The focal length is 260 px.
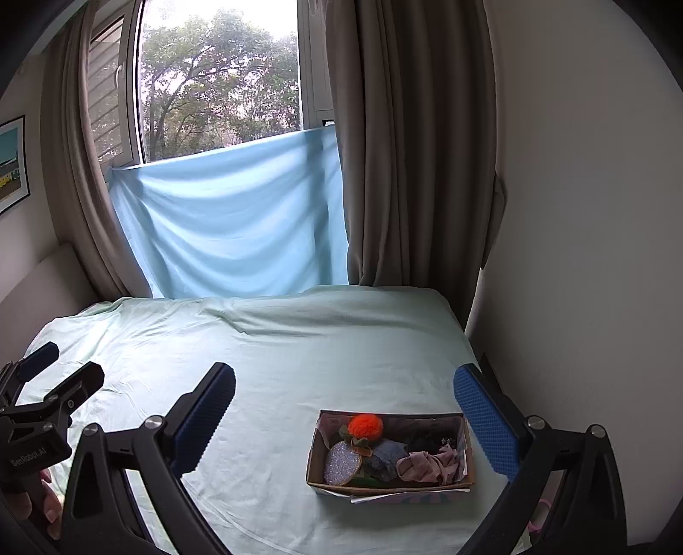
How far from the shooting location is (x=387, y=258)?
0.901 metres

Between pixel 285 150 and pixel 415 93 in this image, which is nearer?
pixel 415 93

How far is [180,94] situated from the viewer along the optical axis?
754 mm

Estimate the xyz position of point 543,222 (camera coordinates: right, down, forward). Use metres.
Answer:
(0.512, -0.176, 0.510)

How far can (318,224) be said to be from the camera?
1.027m

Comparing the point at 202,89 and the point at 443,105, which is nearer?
the point at 443,105

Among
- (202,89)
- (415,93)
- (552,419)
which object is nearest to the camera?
(552,419)

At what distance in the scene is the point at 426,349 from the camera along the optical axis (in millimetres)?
697

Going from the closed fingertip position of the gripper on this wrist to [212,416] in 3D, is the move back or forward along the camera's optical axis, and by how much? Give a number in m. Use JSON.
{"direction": "back", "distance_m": 0.043}

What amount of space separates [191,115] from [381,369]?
4.083 ft

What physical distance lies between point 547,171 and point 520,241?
0.234 m

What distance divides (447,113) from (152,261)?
1444 millimetres

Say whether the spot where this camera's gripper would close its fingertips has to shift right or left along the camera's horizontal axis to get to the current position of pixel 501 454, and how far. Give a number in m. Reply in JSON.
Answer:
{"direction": "right", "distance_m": 0.056}

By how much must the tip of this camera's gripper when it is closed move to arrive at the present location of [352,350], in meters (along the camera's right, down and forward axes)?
(0.028, 0.127, 0.591)

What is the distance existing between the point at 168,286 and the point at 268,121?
94.8 cm

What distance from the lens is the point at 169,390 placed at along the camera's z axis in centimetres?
60.7

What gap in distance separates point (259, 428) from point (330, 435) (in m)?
0.175

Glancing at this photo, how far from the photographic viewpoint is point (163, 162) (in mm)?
836

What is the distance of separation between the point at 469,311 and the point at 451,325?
0.943 feet

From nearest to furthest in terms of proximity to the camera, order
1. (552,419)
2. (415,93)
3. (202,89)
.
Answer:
(552,419)
(415,93)
(202,89)

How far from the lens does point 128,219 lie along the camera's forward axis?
961mm

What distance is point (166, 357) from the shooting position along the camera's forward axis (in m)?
0.709

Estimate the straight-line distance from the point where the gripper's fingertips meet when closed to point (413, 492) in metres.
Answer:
0.371

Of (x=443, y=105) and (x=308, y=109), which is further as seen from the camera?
(x=308, y=109)

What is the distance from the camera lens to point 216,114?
0.832 m

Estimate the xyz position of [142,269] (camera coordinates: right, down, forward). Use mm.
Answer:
(-1051, -115, 1091)

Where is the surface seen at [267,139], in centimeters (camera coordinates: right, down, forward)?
(-27.7, -56.4, 83.6)
